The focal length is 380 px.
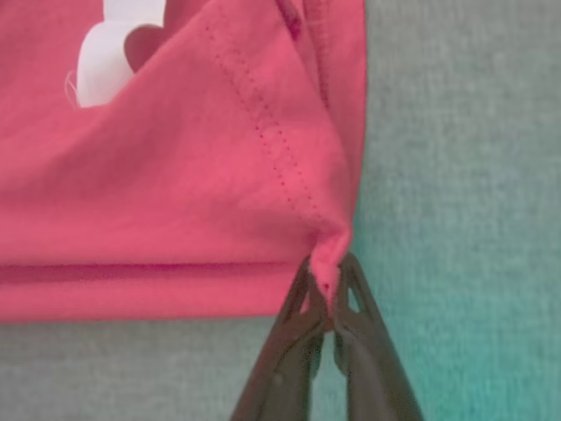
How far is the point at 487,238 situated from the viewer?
98mm

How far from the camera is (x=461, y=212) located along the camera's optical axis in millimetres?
101

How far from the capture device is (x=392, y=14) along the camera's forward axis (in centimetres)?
11.5

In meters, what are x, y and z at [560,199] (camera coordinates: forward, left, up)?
(0.094, -0.075, 0.003)

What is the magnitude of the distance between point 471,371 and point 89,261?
0.395 ft

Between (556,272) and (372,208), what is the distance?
5.3 cm

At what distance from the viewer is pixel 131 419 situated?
12.6 cm

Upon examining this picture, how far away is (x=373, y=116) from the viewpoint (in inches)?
4.43

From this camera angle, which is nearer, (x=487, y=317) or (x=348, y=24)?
(x=487, y=317)

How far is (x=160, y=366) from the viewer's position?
124 millimetres

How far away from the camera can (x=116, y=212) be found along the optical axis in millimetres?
122

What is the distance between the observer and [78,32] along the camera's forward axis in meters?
0.145

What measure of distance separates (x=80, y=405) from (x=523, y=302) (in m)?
0.146

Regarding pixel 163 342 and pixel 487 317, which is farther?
pixel 163 342

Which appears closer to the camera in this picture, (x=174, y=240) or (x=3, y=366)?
(x=174, y=240)

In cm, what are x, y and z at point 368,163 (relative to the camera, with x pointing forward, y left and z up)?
(11.1, -2.6, 1.4)

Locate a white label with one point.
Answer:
(129, 11)

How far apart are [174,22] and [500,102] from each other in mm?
102
